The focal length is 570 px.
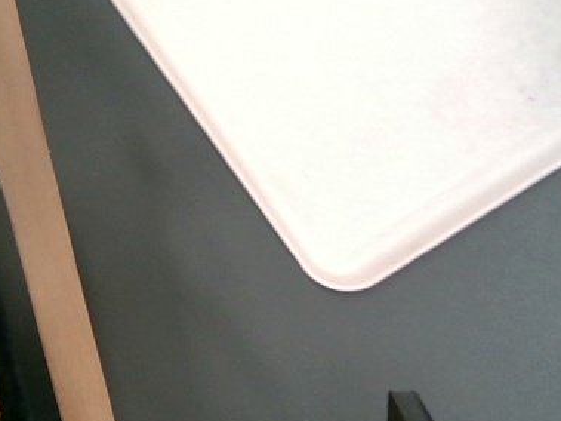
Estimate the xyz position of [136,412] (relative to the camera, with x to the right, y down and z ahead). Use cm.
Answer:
(-10.8, 15.2, 42.4)

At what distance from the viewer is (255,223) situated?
391 millimetres

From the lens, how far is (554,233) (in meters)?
0.38

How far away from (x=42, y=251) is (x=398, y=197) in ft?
0.79

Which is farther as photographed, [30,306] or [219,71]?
[219,71]

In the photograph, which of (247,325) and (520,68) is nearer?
(520,68)

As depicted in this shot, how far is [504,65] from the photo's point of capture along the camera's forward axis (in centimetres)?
36.1

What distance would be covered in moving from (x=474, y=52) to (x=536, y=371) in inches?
8.59

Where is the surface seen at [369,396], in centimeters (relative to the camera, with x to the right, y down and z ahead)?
(6.3, 13.2, 40.9)

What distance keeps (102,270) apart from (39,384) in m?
0.30

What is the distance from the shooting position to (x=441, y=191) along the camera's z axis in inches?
14.87

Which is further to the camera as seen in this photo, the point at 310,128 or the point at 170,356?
the point at 170,356

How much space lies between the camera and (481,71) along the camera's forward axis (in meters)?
0.36

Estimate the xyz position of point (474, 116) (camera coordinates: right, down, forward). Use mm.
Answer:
(122, -60, 368)

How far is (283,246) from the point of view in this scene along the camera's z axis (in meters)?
0.39

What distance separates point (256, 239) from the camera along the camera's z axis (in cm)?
39.3

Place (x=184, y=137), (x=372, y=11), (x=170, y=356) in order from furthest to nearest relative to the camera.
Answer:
1. (x=170, y=356)
2. (x=184, y=137)
3. (x=372, y=11)

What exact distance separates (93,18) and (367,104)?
0.19m

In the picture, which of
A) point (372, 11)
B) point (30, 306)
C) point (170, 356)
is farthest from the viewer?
point (170, 356)

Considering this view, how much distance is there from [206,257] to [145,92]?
4.71 inches

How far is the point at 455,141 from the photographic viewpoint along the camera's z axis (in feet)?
1.22

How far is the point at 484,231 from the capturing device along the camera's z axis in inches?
15.05
